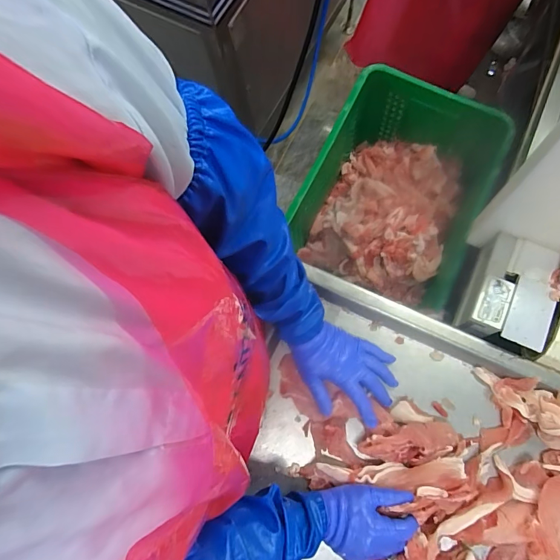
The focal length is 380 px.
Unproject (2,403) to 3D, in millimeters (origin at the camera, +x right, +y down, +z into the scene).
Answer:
(-94, 43, 141)

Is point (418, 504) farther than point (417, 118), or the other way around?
point (417, 118)

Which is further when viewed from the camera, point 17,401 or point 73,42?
point 73,42

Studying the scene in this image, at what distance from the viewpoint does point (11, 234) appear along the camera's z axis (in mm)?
159

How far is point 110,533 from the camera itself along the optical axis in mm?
198

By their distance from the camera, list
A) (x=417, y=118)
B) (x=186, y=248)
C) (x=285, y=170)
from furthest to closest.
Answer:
(x=285, y=170) > (x=417, y=118) > (x=186, y=248)

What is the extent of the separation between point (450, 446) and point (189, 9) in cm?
104.4

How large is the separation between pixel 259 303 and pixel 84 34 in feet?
1.173

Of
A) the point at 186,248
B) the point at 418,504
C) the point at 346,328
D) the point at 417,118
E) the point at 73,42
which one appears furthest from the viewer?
the point at 417,118

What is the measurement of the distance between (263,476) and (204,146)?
0.471 metres

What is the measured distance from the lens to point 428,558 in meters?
0.469

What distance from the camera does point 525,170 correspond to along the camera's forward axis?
48.9 centimetres

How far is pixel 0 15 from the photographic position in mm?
159

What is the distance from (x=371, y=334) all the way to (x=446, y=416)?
0.173m

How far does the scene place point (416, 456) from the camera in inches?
20.63

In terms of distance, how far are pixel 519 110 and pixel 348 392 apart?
1.179 m

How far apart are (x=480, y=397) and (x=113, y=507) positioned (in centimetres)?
54.9

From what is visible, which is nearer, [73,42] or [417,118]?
[73,42]

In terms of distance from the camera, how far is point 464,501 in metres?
0.480

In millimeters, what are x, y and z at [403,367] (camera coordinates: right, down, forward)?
(204, 145, 592)

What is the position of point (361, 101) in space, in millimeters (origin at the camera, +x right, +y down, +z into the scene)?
(202, -423, 929)

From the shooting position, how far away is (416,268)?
827 mm

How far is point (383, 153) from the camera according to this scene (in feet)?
3.219
